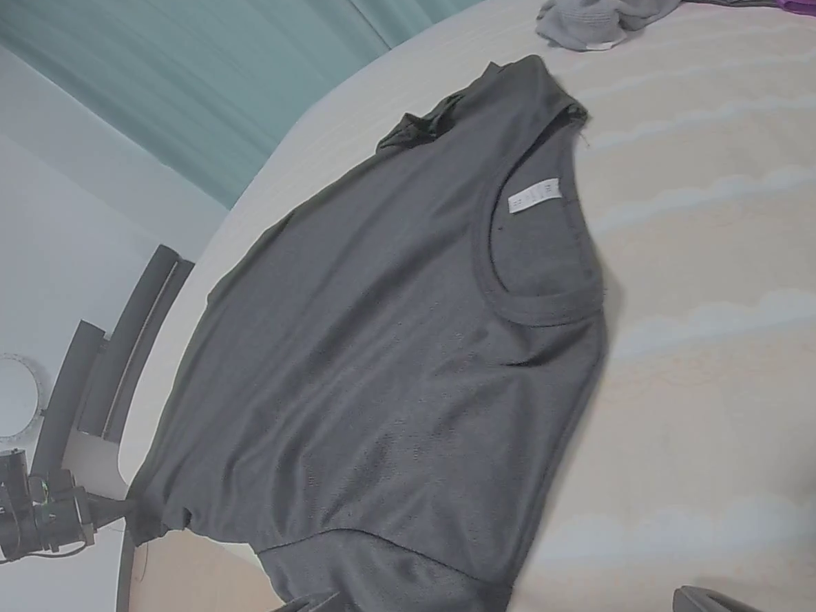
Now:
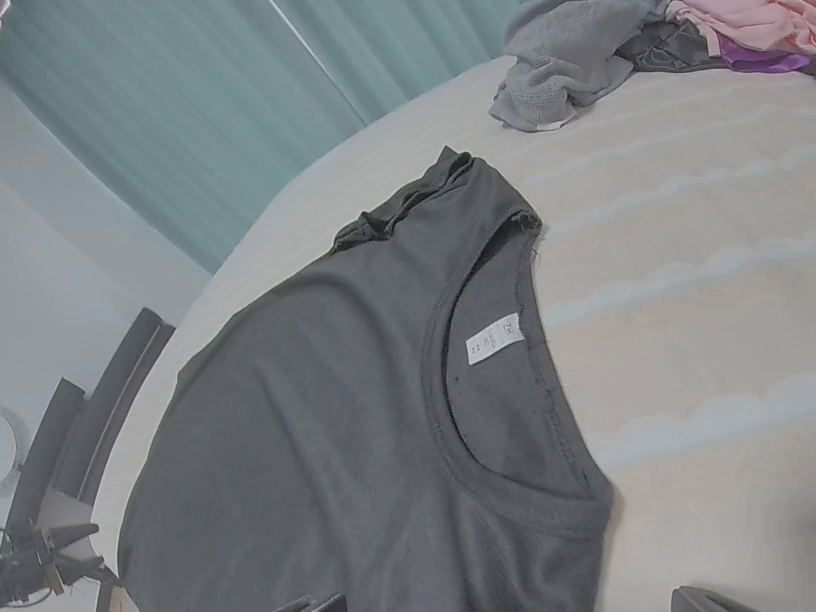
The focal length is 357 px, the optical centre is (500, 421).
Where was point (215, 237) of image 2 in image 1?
[231, 167]
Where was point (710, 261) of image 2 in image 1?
[767, 175]
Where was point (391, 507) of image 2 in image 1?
[451, 385]
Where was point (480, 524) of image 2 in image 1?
[546, 395]
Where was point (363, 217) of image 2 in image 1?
[407, 118]
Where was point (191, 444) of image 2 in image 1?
[225, 355]
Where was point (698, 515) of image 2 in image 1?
[759, 389]
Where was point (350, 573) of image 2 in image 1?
[407, 451]
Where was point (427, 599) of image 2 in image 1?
[490, 469]
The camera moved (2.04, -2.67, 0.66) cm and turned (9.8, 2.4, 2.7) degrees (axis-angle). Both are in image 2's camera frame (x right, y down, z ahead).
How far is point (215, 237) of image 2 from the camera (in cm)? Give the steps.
Same point in image 1: (231, 167)
Lens distortion: too large to triangulate
Depth ≈ 170.2 cm
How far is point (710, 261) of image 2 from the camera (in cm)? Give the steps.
Same point in image 1: (767, 175)
Lens distortion: too large to triangulate
Depth ≈ 14.5 cm
